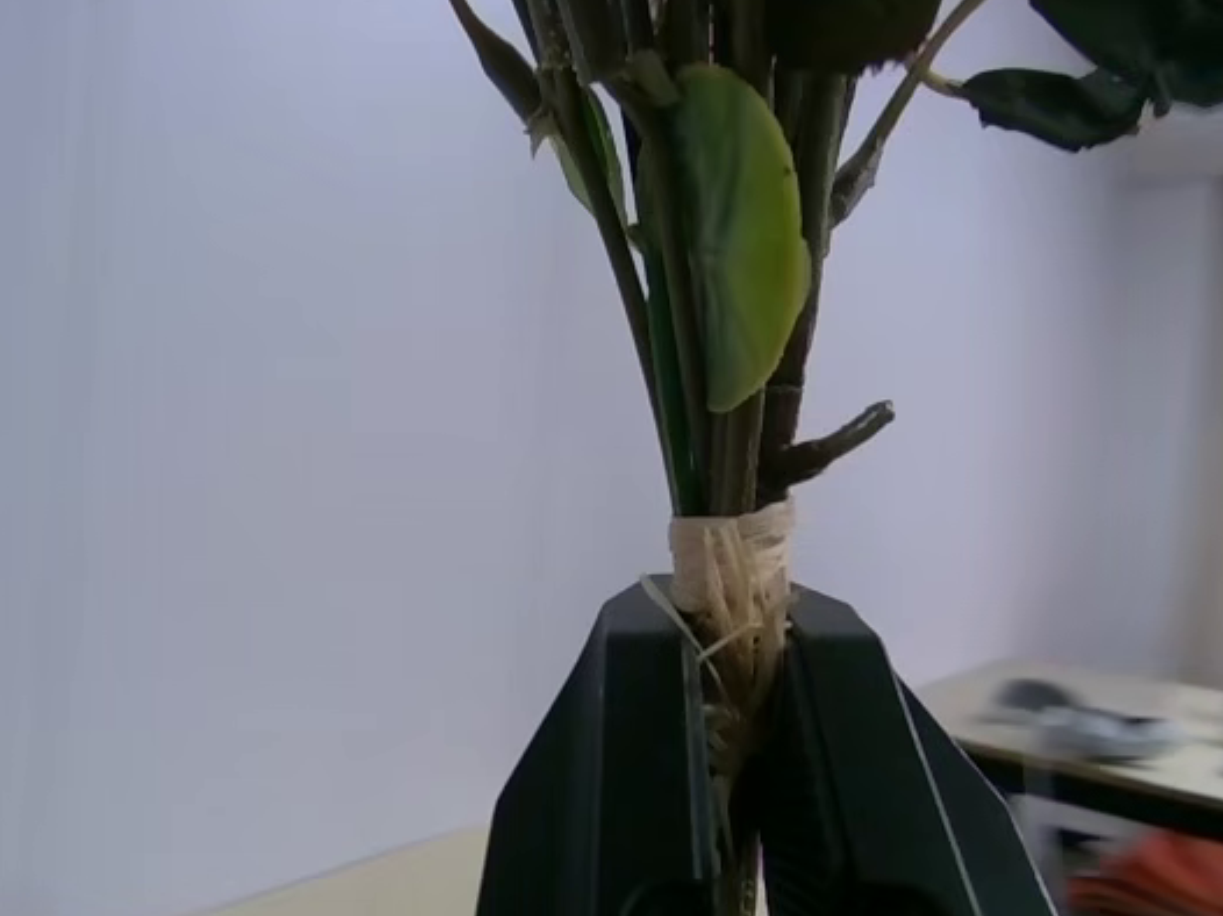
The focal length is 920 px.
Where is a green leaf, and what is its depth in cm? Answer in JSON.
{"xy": [740, 231], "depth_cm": 7.5}
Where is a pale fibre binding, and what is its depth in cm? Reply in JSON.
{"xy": [731, 577], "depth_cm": 7.8}
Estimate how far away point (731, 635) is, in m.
0.078
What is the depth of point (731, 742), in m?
0.079
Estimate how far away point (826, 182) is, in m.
0.080
